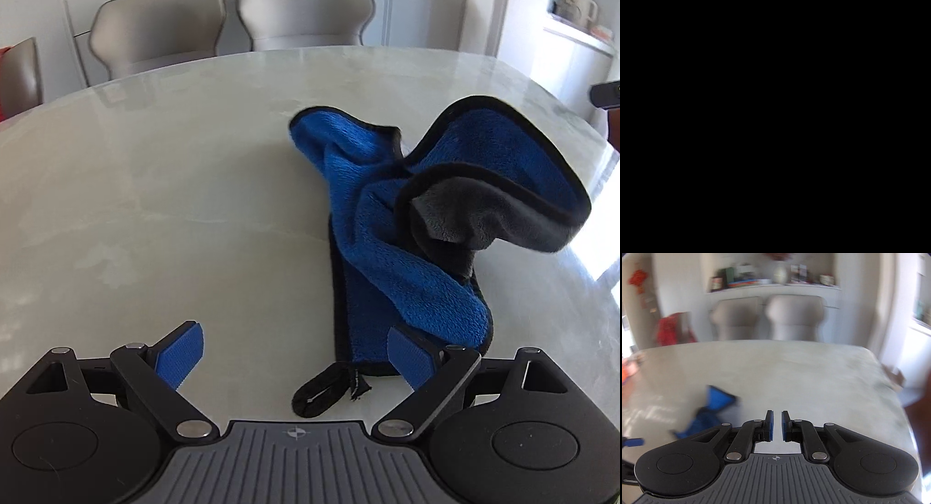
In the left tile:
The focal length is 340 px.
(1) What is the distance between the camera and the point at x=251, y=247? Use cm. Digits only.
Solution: 25.6
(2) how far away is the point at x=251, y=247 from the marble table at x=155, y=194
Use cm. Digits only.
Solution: 11.9
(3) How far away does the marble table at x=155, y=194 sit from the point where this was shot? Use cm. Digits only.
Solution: 29.6
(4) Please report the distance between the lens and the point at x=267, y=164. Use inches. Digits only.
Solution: 12.7
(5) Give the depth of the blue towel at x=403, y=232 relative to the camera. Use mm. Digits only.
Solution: 202
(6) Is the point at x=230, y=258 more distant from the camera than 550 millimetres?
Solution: No.
